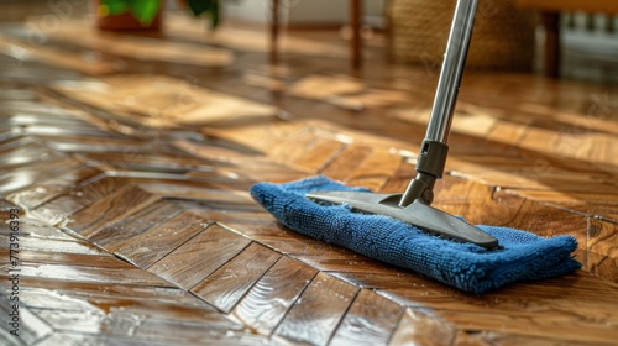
Q1. Looking at this picture, how long is the blue microfiber mop cloth at <417, 242>?
A1. 43 cm.

Q2. What distance separates the blue microfiber mop cloth at <417, 242> from the camera?
A2. 188 cm.

